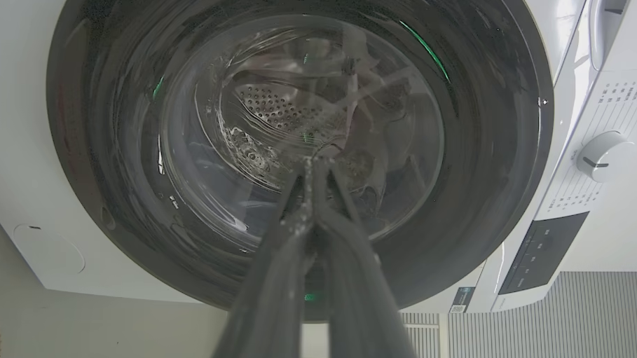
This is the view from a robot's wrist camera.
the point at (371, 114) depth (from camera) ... 38.2 centimeters.
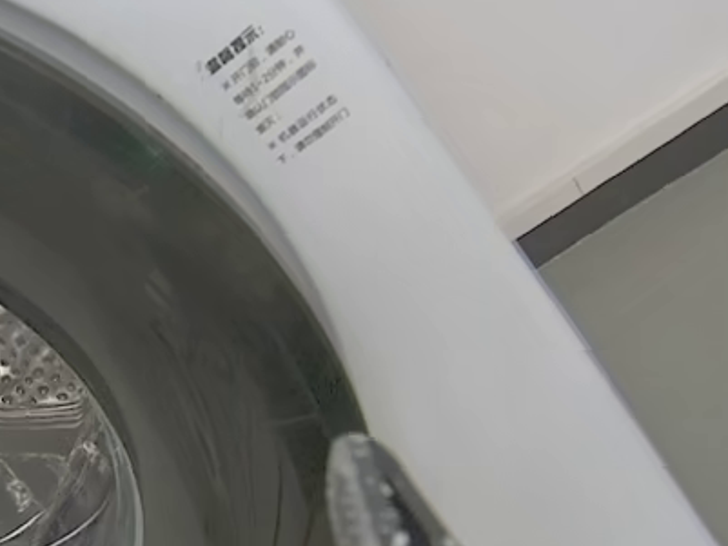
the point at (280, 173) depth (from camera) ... 33.9 centimeters.
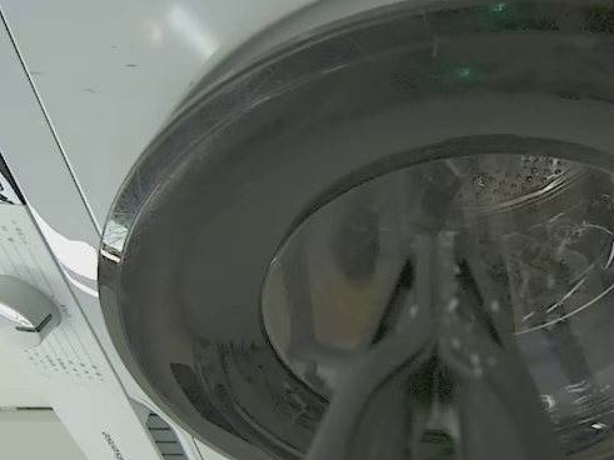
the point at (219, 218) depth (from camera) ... 34.4 centimeters.
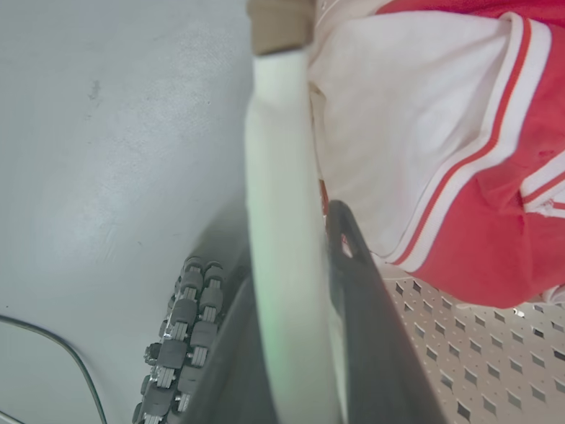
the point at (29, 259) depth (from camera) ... 43.2 centimeters.
